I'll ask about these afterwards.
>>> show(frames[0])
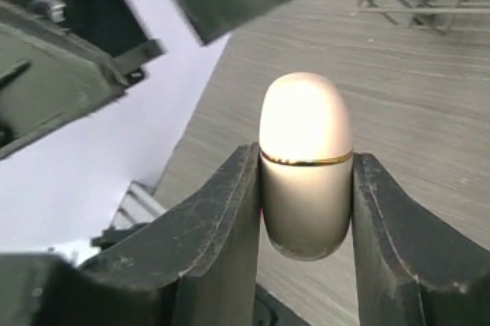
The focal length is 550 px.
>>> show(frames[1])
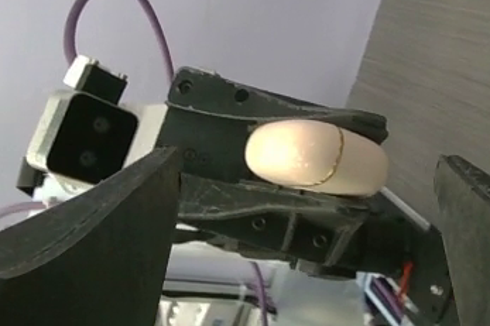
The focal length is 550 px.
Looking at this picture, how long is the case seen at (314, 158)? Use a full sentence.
Taking its longest dimension, the case seen at (314, 158) measures about 54 millimetres.
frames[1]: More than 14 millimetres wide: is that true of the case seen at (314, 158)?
yes
